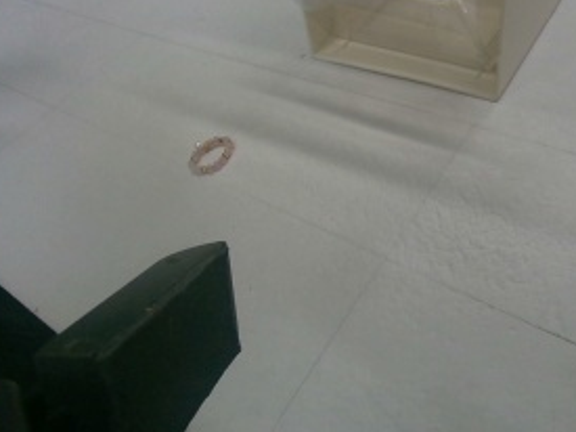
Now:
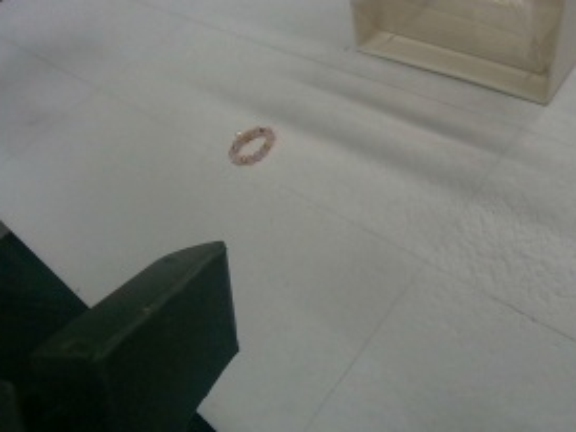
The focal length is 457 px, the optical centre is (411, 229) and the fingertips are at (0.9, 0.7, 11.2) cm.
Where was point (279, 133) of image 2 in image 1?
[238, 141]
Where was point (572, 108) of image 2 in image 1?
[521, 102]
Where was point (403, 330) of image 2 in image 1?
[365, 325]
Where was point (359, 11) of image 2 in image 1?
[312, 19]
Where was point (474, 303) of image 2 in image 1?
[433, 294]
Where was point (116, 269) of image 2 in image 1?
[78, 287]
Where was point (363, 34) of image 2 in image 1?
[318, 42]
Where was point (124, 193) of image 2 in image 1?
[84, 210]
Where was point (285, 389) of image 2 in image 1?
[252, 391]
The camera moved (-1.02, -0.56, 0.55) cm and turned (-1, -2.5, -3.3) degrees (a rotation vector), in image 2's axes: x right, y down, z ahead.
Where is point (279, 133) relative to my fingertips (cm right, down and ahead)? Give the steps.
Same point in image 1: (238, 141)
Lens distortion: small
Corrected for the turn = (238, 141) rotated by (1, 2.5, 3.3) degrees = (265, 125)
Shift in x = 265 − 279 = -14 px
Pixels from centre = 265 − 411 = -146 px
Depth = (focal length × move right − pixels from centre × move ahead) / shift = (457 × (-1.02) − (-146) × 0.55) / (-14) = (-466.14 − (-80.3)) / (-14) = -385.84 / (-14) = 27.6 cm
Right of the camera = (x − centre x) × depth / focal length = (279 − 411) × 27.6 / 457 = -8.0 cm
Down from the camera = (y − centre y) × depth / focal length = (133 − 229) × 27.6 / 457 = -5.8 cm
Offset = (right, down, depth) − fingertips = (-8.0, -5.8, 27.6) − (0.9, 0.7, 11.2) = (-8.9, -6.5, 16.4) cm
Between the fingers? no
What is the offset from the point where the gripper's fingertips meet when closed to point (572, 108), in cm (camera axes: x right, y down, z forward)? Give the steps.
Same point in image 1: (521, 102)
Lens distortion: small
Corrected for the turn = (521, 102) rotated by (1, 2.5, 3.3) degrees = (550, 99)
Shift in x = 550 − 572 = -22 px
Pixels from centre = 550 − 411 = 139 px
Depth = (focal length × move right − pixels from centre × move ahead) / shift = (457 × (-1.02) − 139 × 0.55) / (-22) = (-466.14 − 76.45) / (-22) = -542.59 / (-22) = 24.7 cm
Right of the camera = (x − centre x) × depth / focal length = (572 − 411) × 24.7 / 457 = 8.7 cm
Down from the camera = (y − centre y) × depth / focal length = (108 − 229) × 24.7 / 457 = -6.5 cm
Offset = (right, down, depth) − fingertips = (8.7, -6.5, 24.7) − (0.9, 0.7, 11.2) = (7.8, -7.2, 13.5) cm
Between the fingers? no
